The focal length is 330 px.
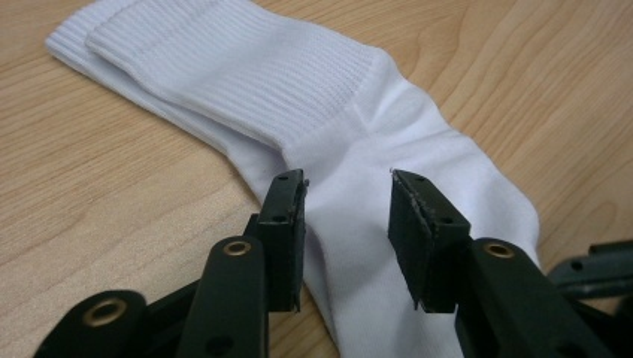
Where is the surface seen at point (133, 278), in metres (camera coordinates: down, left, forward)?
(0.032, 0.060, 0.105)

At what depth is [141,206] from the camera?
0.117 meters

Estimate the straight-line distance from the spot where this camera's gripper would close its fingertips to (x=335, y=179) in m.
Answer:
0.009

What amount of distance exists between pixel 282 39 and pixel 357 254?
102 mm

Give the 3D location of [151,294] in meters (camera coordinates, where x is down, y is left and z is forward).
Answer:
(0.037, 0.053, 0.104)

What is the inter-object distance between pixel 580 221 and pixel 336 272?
124 millimetres

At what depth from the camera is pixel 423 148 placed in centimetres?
12.7

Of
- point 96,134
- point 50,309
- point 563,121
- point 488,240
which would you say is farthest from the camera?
point 563,121

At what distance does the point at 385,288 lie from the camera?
0.307 feet

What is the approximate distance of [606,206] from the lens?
152mm

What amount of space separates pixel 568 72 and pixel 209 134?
0.704 ft

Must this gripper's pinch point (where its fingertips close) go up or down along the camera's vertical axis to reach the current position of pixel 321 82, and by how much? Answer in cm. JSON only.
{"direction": "up", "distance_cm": 4.7}

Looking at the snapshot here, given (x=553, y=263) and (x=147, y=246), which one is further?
(x=553, y=263)

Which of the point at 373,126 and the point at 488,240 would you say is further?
the point at 373,126

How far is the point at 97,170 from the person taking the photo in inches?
4.73

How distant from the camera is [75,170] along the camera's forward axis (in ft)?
0.390

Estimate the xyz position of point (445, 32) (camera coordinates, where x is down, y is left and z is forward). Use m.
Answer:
(-0.090, -0.079, 0.197)

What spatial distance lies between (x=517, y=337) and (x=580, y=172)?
15.2 centimetres

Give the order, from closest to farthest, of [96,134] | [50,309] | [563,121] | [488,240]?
[488,240]
[50,309]
[96,134]
[563,121]

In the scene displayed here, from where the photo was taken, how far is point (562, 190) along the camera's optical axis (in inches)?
6.01

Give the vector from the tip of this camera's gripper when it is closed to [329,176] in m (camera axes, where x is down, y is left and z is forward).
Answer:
(-0.008, 0.005, 0.008)

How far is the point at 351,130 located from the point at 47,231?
0.114m

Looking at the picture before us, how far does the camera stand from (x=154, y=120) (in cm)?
13.5

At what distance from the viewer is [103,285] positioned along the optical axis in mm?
103

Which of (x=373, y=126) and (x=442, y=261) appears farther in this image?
(x=373, y=126)

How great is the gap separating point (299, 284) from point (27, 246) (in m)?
0.092

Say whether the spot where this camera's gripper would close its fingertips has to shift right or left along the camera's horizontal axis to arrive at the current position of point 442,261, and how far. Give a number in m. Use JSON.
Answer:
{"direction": "right", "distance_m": 0.018}
